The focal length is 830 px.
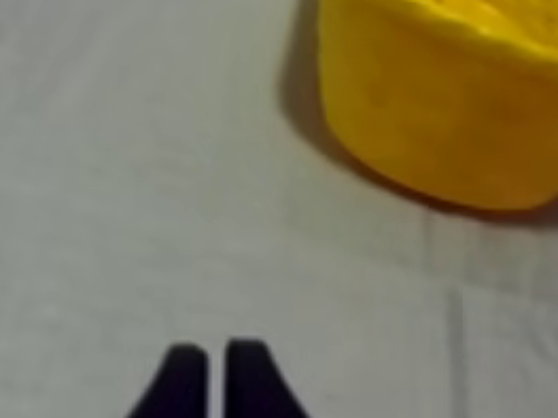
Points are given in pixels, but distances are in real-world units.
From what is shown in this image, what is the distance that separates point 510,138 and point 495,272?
0.210ft

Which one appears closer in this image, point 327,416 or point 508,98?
point 327,416

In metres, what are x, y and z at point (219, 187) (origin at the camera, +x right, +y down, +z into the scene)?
(-0.025, -0.009, 0.355)

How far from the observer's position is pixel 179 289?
1.034 feet

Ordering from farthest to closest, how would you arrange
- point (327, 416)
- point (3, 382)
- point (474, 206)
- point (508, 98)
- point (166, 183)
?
point (474, 206)
point (166, 183)
point (508, 98)
point (327, 416)
point (3, 382)

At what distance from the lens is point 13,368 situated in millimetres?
274

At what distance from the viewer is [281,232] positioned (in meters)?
0.347

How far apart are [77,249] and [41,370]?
2.19 inches

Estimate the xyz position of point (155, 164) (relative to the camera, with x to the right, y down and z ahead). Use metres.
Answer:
(-0.053, -0.019, 0.353)

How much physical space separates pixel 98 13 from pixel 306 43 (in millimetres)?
112

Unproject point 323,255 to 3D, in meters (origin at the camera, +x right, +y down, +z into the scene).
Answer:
(0.019, 0.019, 0.344)

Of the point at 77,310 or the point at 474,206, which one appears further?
the point at 474,206

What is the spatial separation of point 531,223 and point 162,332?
19.4cm

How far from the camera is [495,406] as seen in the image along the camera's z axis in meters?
0.317

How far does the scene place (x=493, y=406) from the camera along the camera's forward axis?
0.317 m

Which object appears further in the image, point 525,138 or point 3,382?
point 525,138

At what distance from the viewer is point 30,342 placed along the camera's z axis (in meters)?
0.283

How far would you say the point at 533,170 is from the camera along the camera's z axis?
358 millimetres

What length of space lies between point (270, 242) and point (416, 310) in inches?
2.64

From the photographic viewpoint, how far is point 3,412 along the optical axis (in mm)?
262

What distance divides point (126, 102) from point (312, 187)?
0.094m

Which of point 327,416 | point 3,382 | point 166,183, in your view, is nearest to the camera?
point 3,382

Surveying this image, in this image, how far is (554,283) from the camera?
371mm
